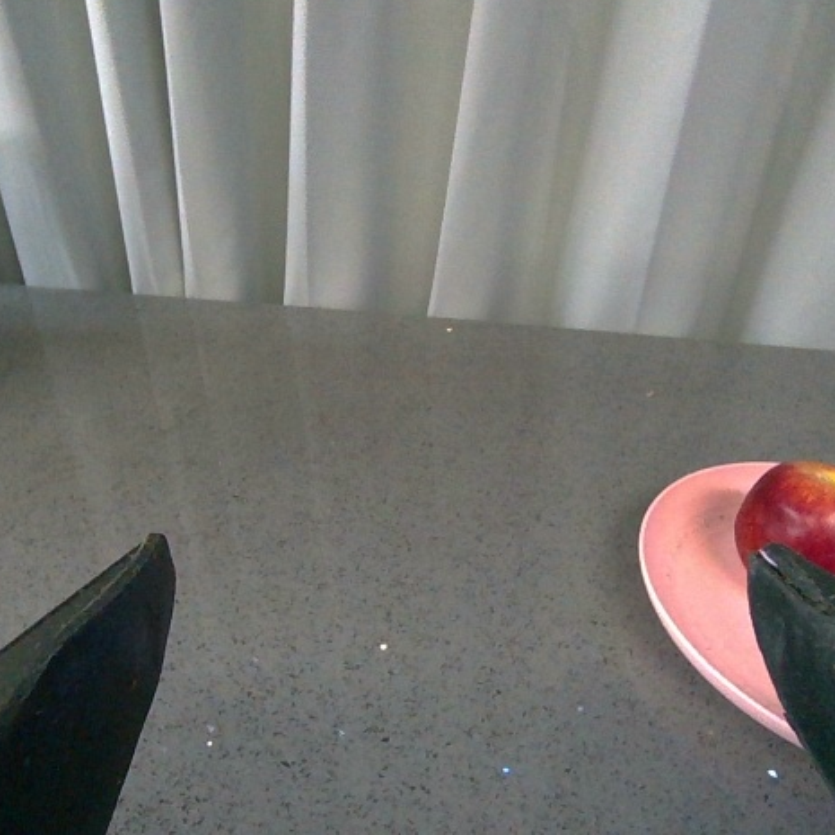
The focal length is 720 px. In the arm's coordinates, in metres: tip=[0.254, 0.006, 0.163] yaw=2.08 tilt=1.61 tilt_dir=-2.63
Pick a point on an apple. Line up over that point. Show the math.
Apple: pixel (823, 510)
Going straight down, the gripper lands: below the picture
Offset right in the picture ≈ 0.230 m
Offset up in the picture ≈ 0.233 m
Picture right, in the arm's axes = (cos(yaw), sin(yaw)) = (cos(2.08), sin(2.08)) = (-0.487, 0.873)
Picture up, in the arm's axes = (-sin(yaw), cos(yaw)) = (-0.873, -0.487)
Move = offset right * picture right + offset up * picture up = 0.230 * (-0.487, 0.873) + 0.233 * (-0.873, -0.487) = (-0.315, 0.087) m
New position = tip + move = (0.254, 0.006) + (-0.315, 0.087) = (-0.061, 0.093) m
Length of the move = sqrt((-0.315)^2 + 0.087^2) = 0.327 m
Lined up before moving (within 0.02 m)? 0.327 >= 0.02, so no
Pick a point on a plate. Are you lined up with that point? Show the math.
Plate: pixel (690, 566)
Going straight down, the gripper lands: below the picture
Offset right in the picture ≈ 0.181 m
Offset up in the picture ≈ 0.259 m
Picture right, in the arm's axes = (cos(yaw), sin(yaw)) = (cos(2.08), sin(2.08)) = (-0.487, 0.873)
Picture up, in the arm's axes = (-sin(yaw), cos(yaw)) = (-0.873, -0.487)
Move = offset right * picture right + offset up * picture up = 0.181 * (-0.487, 0.873) + 0.259 * (-0.873, -0.487) = (-0.314, 0.032) m
New position = tip + move = (0.254, 0.006) + (-0.314, 0.032) = (-0.060, 0.038) m
Length of the move = sqrt((-0.314)^2 + 0.032^2) = 0.316 m
Lined up (within 0.02 m)? 0.316 >= 0.02, so no
